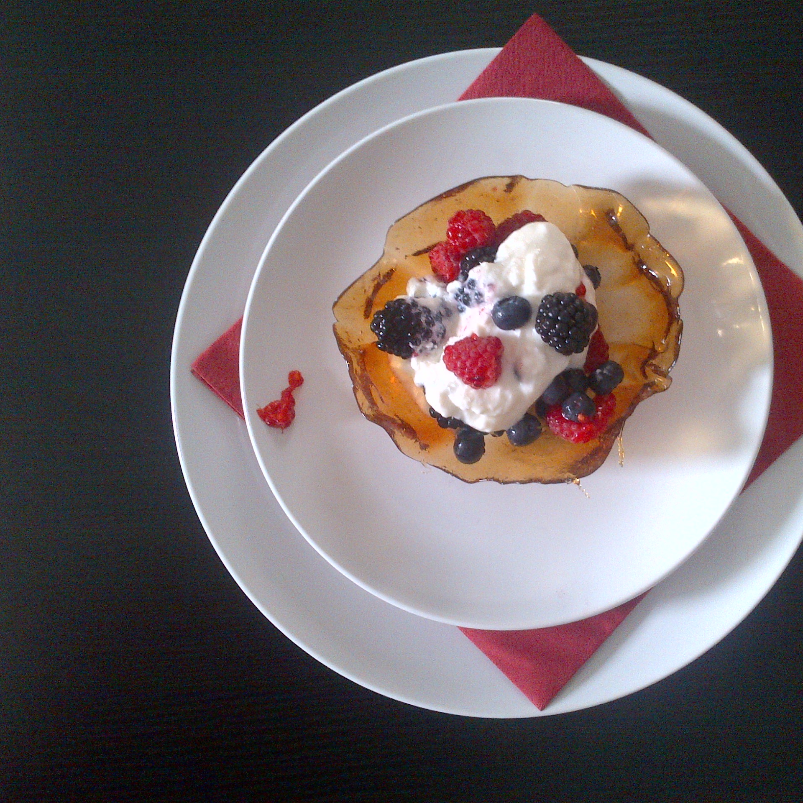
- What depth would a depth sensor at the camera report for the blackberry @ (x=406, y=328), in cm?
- Roughly 31.1 cm
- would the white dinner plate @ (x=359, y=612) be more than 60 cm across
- Nope
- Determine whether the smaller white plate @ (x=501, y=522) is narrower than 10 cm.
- Nope
